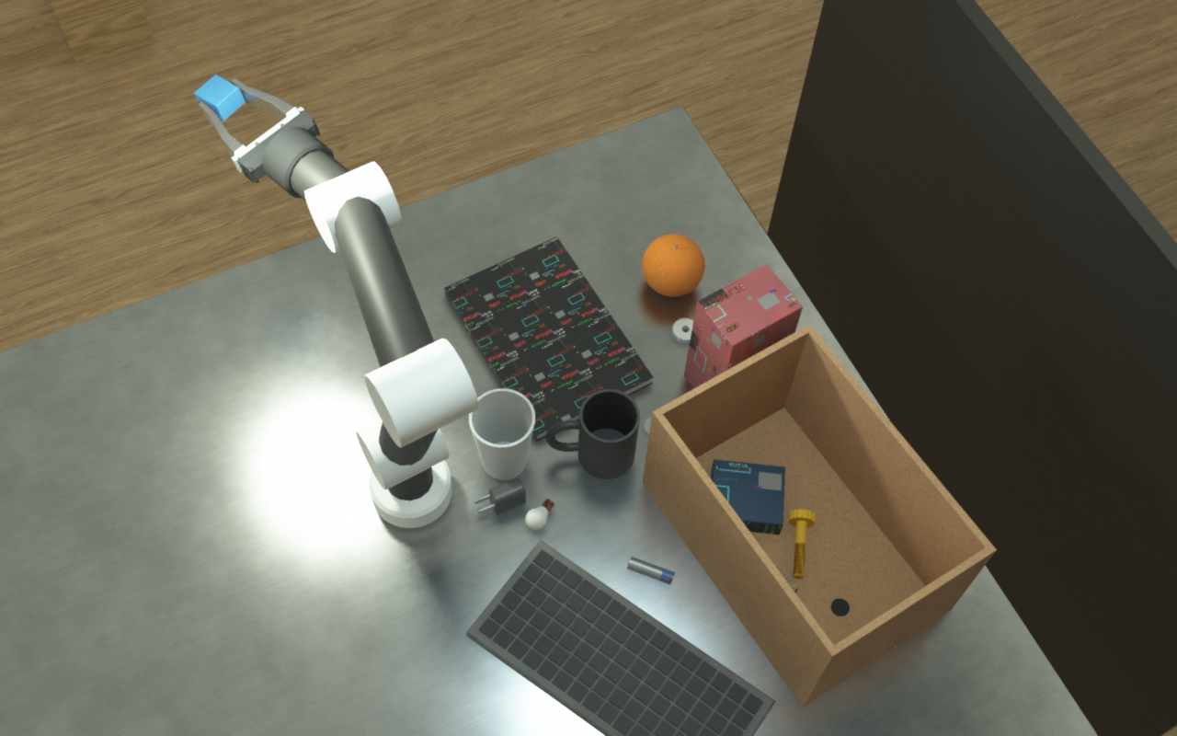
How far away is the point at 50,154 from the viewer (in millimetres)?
2888

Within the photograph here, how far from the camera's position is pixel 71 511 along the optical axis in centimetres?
149.6

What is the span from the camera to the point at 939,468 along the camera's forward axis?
6.478 feet

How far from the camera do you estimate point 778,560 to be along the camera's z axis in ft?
4.878

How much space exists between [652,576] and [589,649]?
108 millimetres

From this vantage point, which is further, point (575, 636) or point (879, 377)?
point (879, 377)

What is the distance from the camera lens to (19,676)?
1.403 meters

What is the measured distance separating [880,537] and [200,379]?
794mm

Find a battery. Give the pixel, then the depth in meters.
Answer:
[650, 570], 1.465 meters

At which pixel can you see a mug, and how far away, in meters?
[604,423], 1.549 meters

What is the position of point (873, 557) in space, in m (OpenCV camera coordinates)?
(0.311, 0.207, 1.492)

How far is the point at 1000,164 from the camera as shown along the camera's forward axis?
5.080ft

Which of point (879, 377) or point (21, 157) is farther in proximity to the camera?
point (21, 157)

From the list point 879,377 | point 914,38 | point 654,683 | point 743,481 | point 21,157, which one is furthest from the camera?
point 21,157

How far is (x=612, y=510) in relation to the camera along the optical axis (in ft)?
4.968

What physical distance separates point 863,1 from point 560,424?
2.193 feet

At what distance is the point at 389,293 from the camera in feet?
4.033

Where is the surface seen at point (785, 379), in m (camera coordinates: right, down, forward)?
(0.218, 0.013, 1.510)

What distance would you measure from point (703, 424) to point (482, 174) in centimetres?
153.5
